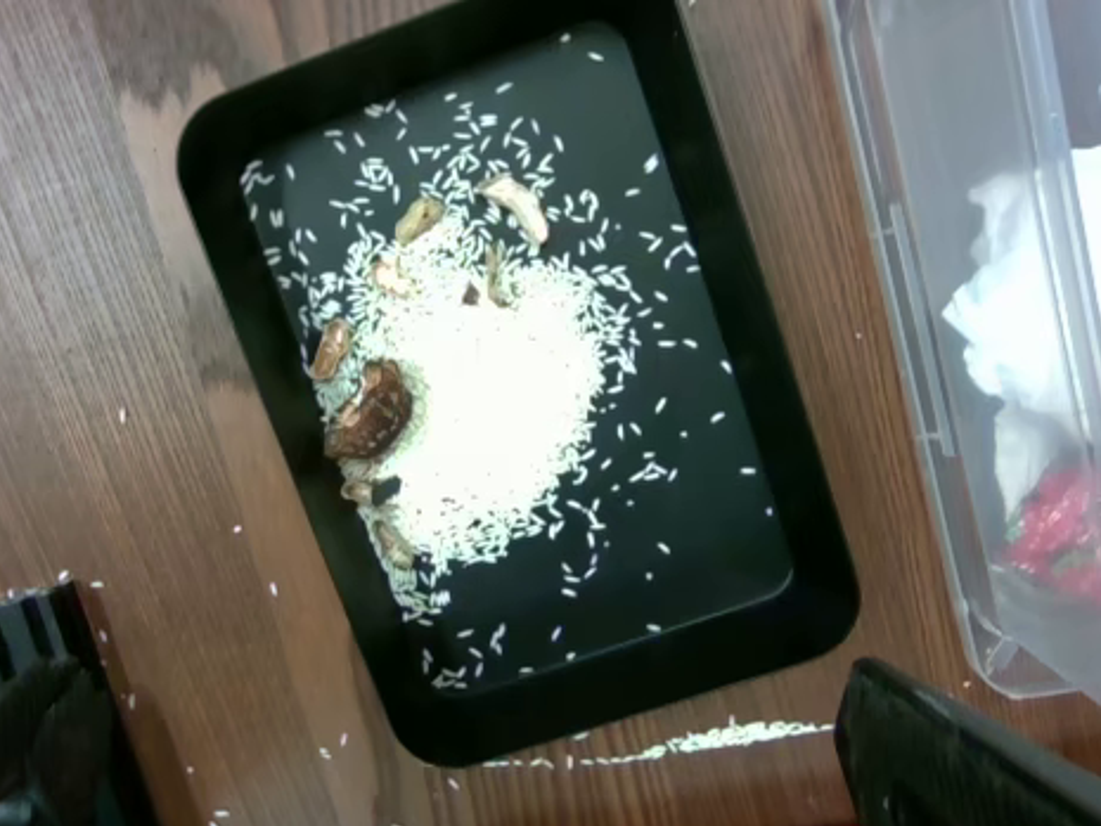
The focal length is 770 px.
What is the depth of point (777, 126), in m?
0.303
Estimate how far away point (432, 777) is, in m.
0.344
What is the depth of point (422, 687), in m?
0.334
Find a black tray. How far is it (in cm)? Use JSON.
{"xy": [754, 590], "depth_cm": 32.5}
